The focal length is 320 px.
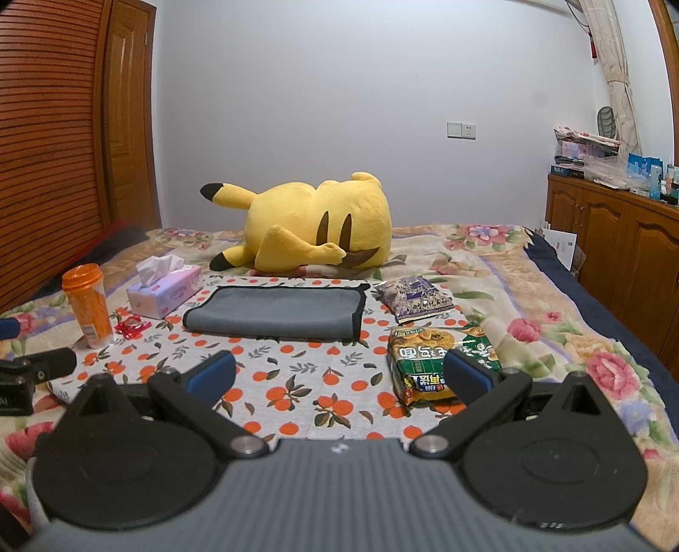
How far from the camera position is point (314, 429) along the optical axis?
12.21 inches

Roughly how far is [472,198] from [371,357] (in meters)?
1.59

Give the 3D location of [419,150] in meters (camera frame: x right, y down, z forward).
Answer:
(0.452, -0.734, 1.650)

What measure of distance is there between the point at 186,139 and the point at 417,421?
6.901ft

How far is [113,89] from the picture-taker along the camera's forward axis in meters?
1.25

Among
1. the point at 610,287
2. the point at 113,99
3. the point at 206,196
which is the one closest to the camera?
the point at 206,196

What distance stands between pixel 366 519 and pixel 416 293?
0.54 metres

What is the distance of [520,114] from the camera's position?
146.7cm

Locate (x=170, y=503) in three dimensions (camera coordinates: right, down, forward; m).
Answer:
(-0.028, 0.037, 0.036)

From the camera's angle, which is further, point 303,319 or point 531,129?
point 531,129

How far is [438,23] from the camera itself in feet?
4.36

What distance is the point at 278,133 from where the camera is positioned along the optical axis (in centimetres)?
169.6

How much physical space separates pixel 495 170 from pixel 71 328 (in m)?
2.02

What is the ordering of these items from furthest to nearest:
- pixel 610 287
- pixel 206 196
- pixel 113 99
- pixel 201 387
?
1. pixel 113 99
2. pixel 610 287
3. pixel 206 196
4. pixel 201 387

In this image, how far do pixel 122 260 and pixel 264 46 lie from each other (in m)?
1.52

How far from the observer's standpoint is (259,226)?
2.496 feet

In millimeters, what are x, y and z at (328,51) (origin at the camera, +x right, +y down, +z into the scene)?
(-72, -1316, 1476)

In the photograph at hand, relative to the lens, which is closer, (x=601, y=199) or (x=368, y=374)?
(x=368, y=374)

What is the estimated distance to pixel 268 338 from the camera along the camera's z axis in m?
0.48

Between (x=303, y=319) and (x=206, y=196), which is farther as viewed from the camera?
(x=206, y=196)

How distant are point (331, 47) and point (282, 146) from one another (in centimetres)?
68.2

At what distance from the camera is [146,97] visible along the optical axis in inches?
61.17

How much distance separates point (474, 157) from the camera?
1.62m
